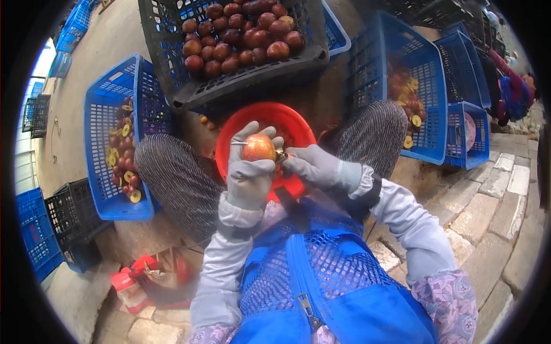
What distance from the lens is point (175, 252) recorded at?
0.719 m

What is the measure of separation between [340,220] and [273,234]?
146mm

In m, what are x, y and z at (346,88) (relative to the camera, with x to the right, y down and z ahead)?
(0.285, -0.369, 0.693)

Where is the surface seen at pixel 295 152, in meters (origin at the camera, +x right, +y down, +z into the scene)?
(0.019, -0.029, 0.284)

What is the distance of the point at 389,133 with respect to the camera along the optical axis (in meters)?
0.284

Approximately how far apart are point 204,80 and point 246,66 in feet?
0.406

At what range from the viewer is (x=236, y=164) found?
23.6 centimetres

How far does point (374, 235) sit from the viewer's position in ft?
2.381

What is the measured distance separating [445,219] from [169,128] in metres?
1.270

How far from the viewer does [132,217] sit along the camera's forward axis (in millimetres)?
416

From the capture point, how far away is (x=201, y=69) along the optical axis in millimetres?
393

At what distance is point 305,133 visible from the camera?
495 mm

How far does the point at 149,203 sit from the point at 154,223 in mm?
456

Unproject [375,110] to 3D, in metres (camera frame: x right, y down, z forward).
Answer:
(0.180, -0.117, 0.295)

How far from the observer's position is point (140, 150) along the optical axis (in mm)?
248

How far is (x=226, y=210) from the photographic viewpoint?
0.248m

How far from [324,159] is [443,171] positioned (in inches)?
48.21
